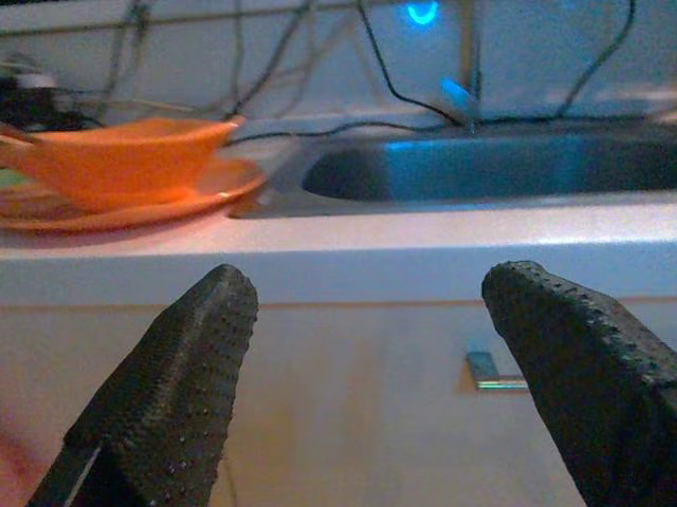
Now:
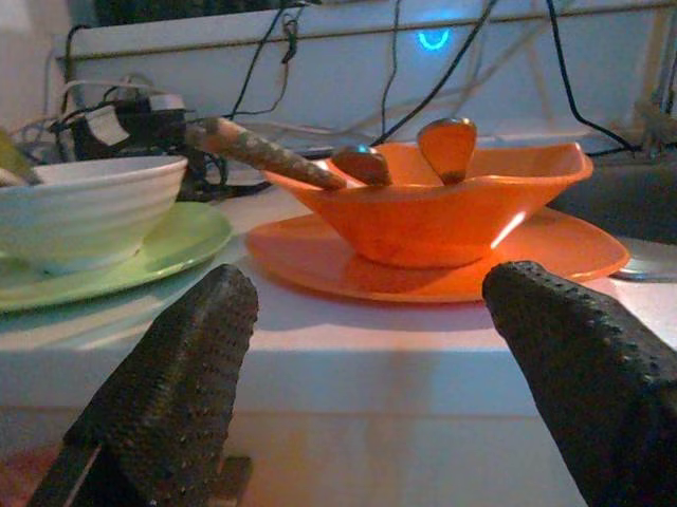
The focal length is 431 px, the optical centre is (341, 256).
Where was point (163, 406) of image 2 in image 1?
on the gripper
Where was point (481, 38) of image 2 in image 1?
[311, 23]
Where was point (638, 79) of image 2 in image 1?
[449, 63]
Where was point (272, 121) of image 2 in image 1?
[139, 99]
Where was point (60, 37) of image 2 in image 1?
out of view
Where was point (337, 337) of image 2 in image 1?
out of view
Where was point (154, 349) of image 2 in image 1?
on the gripper
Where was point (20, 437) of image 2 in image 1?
out of view
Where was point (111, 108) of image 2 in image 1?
out of view
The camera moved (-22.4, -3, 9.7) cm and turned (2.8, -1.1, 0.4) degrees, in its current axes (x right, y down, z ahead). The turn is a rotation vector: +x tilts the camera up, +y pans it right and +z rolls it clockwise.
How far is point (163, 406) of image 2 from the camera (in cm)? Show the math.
Same point in image 1: it moves with the camera, so can't triangulate
Depth by eye ≈ 6.1 cm
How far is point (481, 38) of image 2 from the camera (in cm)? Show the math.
Same point in image 1: (311, 23)
Lens distortion: small
Corrected for the turn = (311, 23) rotated by (-2.8, 1.1, -0.4) degrees = (318, 50)
Shift in x = 318 − 481 = -163 px
Pixels from centre = 318 − 341 = -23 px
Depth = (focal length × move right − pixels from centre × move ahead) / shift = (431 × (-22.4) − (-23) × 9.7) / (-163) = (-9654.4 − (-223.1)) / (-163) = -9431.3 / (-163) = 57.9 cm
